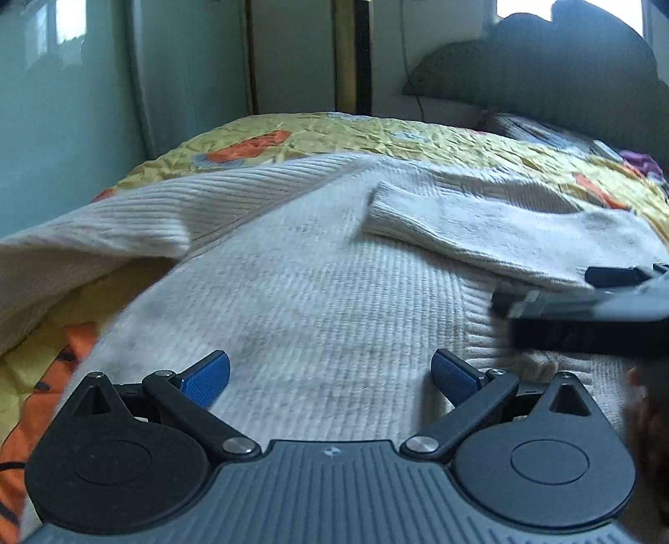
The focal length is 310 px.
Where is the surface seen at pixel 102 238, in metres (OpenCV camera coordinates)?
(-0.145, -0.025, 0.160)

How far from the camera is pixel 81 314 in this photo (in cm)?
17.7

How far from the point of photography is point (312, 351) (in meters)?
0.159

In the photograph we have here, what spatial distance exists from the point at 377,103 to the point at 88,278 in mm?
1410

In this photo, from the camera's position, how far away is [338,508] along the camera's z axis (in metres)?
0.043

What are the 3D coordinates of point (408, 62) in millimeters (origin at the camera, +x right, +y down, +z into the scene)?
(350, -965, 1138)

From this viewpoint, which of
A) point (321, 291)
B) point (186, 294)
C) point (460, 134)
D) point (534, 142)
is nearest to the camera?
point (186, 294)

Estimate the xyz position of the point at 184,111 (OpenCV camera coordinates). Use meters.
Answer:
(-0.520, -0.589, 0.915)

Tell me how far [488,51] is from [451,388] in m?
1.554

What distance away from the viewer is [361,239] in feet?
0.787

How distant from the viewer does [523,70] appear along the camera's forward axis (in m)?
1.018

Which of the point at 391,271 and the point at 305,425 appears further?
the point at 391,271

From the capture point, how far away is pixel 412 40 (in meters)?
1.071

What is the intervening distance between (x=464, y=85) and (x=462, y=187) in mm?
1228

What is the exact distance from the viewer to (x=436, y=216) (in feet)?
0.835

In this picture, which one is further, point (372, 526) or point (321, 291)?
point (321, 291)

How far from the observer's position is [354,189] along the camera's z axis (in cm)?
29.1

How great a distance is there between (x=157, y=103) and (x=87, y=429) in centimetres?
104.2

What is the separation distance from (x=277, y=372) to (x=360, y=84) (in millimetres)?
1033

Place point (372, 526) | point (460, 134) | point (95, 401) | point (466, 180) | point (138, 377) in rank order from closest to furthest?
point (372, 526) < point (95, 401) < point (138, 377) < point (466, 180) < point (460, 134)

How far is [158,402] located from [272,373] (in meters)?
0.076

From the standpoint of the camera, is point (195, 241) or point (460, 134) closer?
point (195, 241)

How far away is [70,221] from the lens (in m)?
0.151
